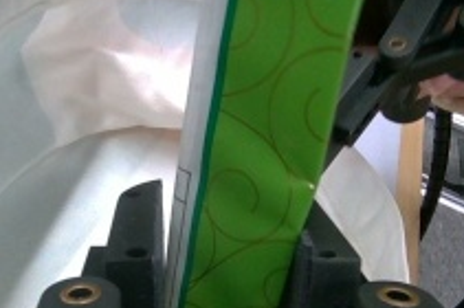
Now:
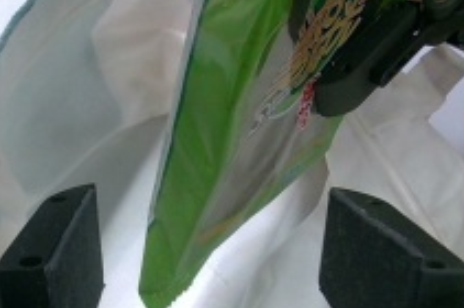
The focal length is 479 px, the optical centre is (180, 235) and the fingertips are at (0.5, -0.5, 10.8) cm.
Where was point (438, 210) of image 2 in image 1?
[362, 229]
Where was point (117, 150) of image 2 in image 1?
[50, 170]
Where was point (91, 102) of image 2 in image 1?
[22, 120]
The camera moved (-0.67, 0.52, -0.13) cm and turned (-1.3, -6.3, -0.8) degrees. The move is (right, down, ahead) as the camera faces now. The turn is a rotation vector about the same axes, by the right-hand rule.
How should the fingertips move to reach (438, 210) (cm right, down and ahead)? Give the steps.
Match in image 1: (362, 229)
Lens distortion: small
Without the rotation = (362, 229) rotated by (1.3, 6.3, 0.8) degrees = (425, 221)
Disparity in x = 425 - 438 = -13 px
Pixels from centre = 425 - 180 = 245 px
Depth = (focal length · move right - pixels from centre · move ahead) / disparity = (479 · (-0.67) - 245 · (-0.13)) / (-13) = (-320.93 - (-31.85)) / (-13) = -289.08 / (-13) = 22.2 cm
Right of the camera = (x - centre x) · depth / focal length = (438 - 180) · 22.2 / 479 = 12.0 cm
Down from the camera = (y - centre y) · depth / focal length = (210 - 235) · 22.2 / 479 = -1.2 cm
Offset = (right, down, depth) - fingertips = (12.0, -1.2, 22.2) - (0.5, -0.5, 10.8) = (11.5, -0.7, 11.4) cm
Between the fingers? no
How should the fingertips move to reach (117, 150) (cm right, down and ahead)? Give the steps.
Match in image 1: (50, 170)
Lens distortion: small
Without the rotation = (50, 170) rotated by (1.3, 6.3, 0.8) degrees = (106, 159)
Disparity in x = 106 - 117 = -11 px
Pixels from centre = 106 - 180 = -74 px
Depth = (focal length · move right - pixels from centre · move ahead) / disparity = (479 · (-0.67) - (-74) · (-0.13)) / (-11) = (-320.93 - 9.62) / (-11) = -330.55 / (-11) = 30.1 cm
Right of the camera = (x - centre x) · depth / focal length = (117 - 180) · 30.1 / 479 = -4.0 cm
Down from the camera = (y - centre y) · depth / focal length = (150 - 235) · 30.1 / 479 = -5.3 cm
Offset = (right, down, depth) - fingertips = (-4.0, -5.3, 30.1) - (0.5, -0.5, 10.8) = (-4.5, -4.8, 19.3) cm
Between the fingers? no
